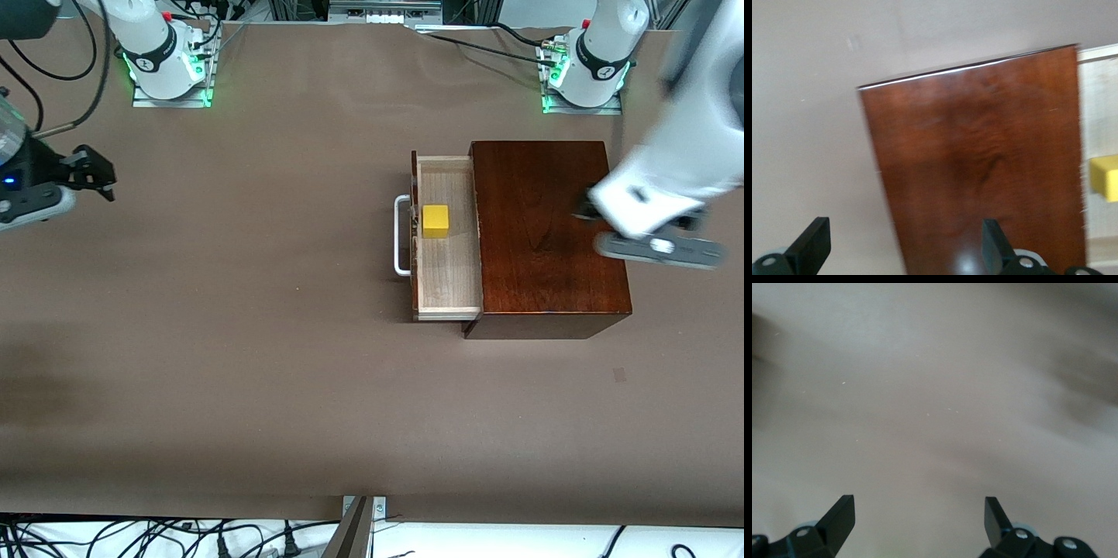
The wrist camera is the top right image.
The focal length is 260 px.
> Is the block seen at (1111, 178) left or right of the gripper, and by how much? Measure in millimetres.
283 mm right.
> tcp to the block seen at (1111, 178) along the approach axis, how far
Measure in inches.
7.8 in.
